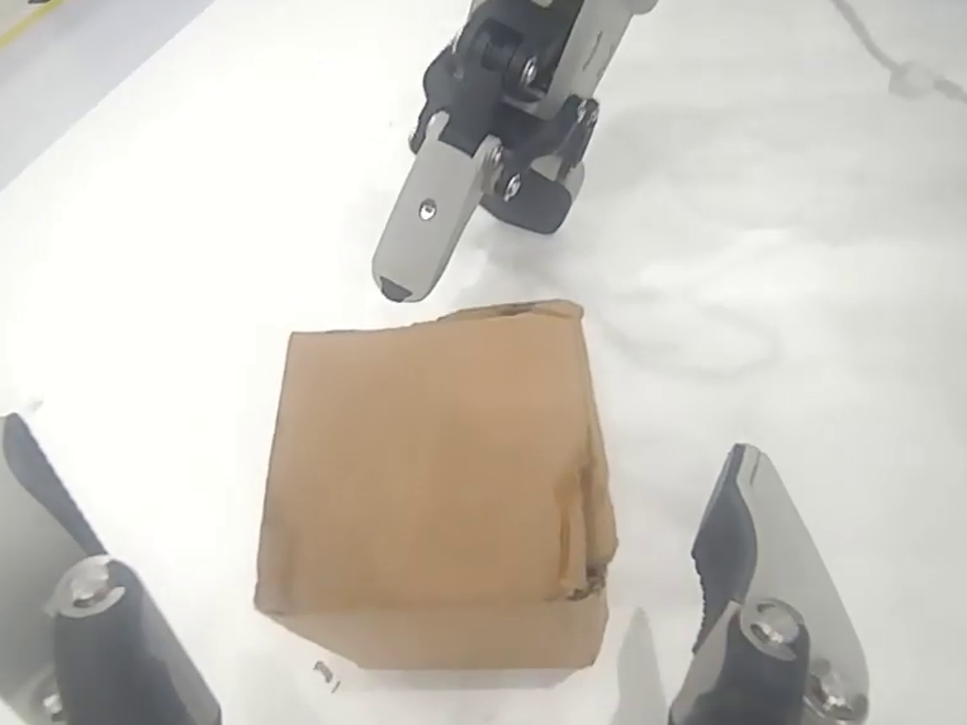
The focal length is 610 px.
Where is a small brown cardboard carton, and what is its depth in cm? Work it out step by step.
Position in the image: (439, 524)
Opposite edges: (268, 485), (607, 485)
Span in the image = 607 - 268 = 339 px
Real span ≈ 8.2 cm
Depth = focal length × real span / span in the image = 610 × 8.2 / 339 = 14.8 cm
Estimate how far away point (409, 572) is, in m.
0.14
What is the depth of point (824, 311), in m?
0.24
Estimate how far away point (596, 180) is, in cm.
30.5
